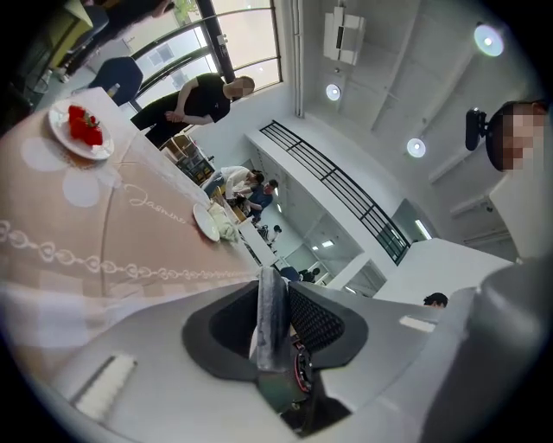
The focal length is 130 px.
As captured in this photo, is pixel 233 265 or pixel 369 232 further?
pixel 369 232

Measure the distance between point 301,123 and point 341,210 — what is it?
379.0cm

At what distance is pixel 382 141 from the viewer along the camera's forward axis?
10.465 ft

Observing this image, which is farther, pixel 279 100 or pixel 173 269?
pixel 279 100

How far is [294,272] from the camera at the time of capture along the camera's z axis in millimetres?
2323

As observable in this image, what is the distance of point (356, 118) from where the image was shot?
341.2cm

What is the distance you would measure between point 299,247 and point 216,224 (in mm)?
5068

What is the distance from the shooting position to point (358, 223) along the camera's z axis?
9.730 ft

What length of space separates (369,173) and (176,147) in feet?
17.168

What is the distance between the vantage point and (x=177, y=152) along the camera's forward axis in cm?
242.9

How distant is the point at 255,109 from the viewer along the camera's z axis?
360.0cm

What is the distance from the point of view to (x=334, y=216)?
10.196ft

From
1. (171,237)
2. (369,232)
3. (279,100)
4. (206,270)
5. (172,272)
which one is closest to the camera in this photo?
(172,272)

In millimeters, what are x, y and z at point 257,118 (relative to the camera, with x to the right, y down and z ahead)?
(-685, -3584, 3949)

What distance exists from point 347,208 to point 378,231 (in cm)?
106.9

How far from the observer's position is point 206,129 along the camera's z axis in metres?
3.179

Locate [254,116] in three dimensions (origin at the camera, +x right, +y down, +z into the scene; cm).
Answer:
(-75.8, -358.4, 380.8)

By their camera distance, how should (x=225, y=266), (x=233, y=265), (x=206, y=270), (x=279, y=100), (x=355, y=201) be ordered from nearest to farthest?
1. (x=206, y=270)
2. (x=225, y=266)
3. (x=233, y=265)
4. (x=355, y=201)
5. (x=279, y=100)

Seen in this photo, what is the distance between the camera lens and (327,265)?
4.902 meters

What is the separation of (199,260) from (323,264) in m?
5.443

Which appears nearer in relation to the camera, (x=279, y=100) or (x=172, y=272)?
(x=172, y=272)

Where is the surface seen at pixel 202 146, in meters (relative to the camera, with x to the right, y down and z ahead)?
(-2.353, -2.329, 3.528)

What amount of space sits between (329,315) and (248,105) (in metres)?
5.061
